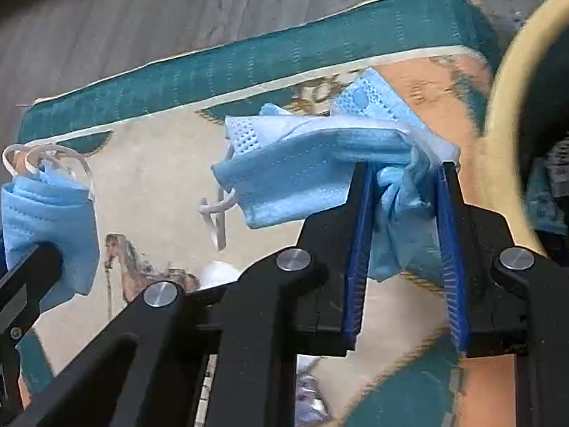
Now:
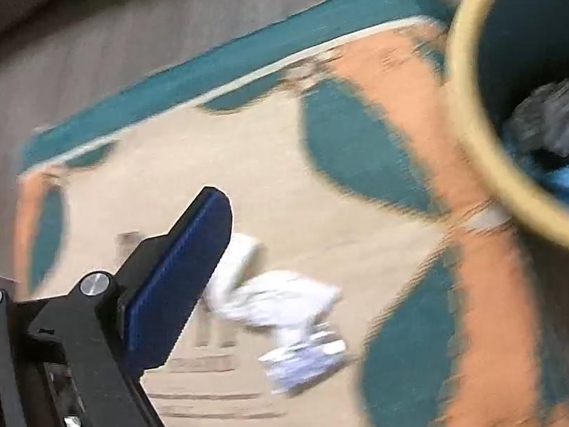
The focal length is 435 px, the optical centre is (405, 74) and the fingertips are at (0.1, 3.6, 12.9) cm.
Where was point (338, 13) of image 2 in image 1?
[368, 28]
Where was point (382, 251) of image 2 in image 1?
[381, 314]
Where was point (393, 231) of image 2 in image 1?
[396, 295]
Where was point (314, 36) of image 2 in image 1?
[339, 52]
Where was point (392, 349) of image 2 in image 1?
[376, 417]
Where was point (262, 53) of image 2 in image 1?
[278, 61]
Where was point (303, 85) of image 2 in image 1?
[318, 108]
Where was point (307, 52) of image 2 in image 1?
[328, 70]
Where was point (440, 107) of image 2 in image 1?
[471, 160]
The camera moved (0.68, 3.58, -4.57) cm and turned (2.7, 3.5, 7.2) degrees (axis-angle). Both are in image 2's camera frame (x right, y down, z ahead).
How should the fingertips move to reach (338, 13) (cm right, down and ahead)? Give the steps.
Same point in image 1: (368, 28)
Lens distortion: small
With the camera's turn undone = (368, 28) rotated by (-2.7, -3.5, -7.2) degrees = (337, 55)
Disparity in y = 55 - 13 = 42 px
Pixels from centre = 55 - 74 = -19 px
Depth = (focal length × move down - pixels from centre × move ahead) / disparity = (435 × 3.58 - (-19) × (-4.57)) / 42 = (1557.3 - 86.83) / 42 = 1470.47 / 42 = 35.0 cm
Right of the camera = (x - centre x) × depth / focal length = (338 - 405) × 35.0 / 435 = -5.4 cm
Down from the camera = (y - centre y) × depth / focal length = (13 - 74) × 35.0 / 435 = -4.9 cm
From the fingertips = (right, down, depth) - fingertips = (-5.4, -4.9, 35.0) - (0.1, 3.6, 12.9) = (-5.5, -8.5, 22.1) cm
Would the fingertips close on that exact spot? no
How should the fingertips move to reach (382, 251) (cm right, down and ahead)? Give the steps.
Same point in image 1: (381, 314)
Lens distortion: too large to triangulate
Estimated depth ≈ 25.6 cm
Right of the camera ≈ -1.4 cm
Down from the camera ≈ 11.1 cm
From the fingertips = (right, down, depth) - fingertips = (-1.4, 11.1, 25.6) - (0.1, 3.6, 12.9) = (-1.5, 7.5, 12.7) cm
Would the fingertips close on that exact spot? no
